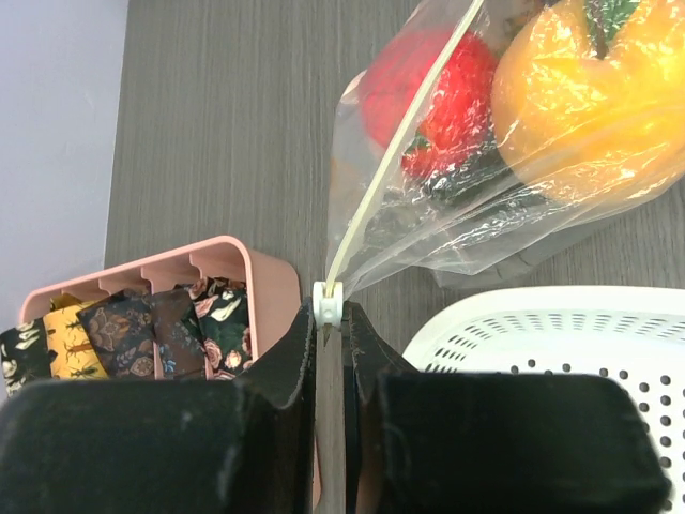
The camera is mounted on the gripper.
<question>Do you see a pink tray anywhere?</question>
<answer>Yes</answer>
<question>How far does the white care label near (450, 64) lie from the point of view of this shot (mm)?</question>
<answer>Not found</answer>
